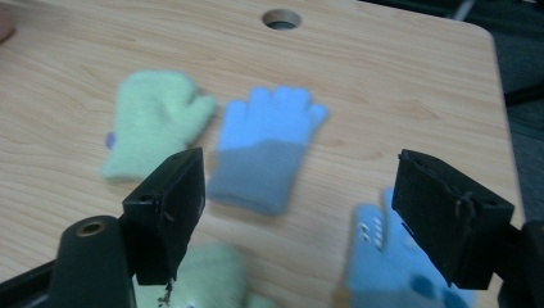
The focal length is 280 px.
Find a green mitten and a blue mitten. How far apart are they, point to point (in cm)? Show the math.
Green mitten: at (163, 112), depth ≈ 22.7 cm
Blue mitten: at (271, 125), depth ≈ 23.3 cm
Offset in the image plane ≈ 8.8 cm
Depth offset = 23.3 - 22.7 = 0.6 cm
Straight-line distance = √(offset in the image plane² + depth offset²) = √(8.8² + 0.6²) = 8.8 cm
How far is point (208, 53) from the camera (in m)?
0.304
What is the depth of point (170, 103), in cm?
23.0
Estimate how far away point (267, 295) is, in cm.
17.1
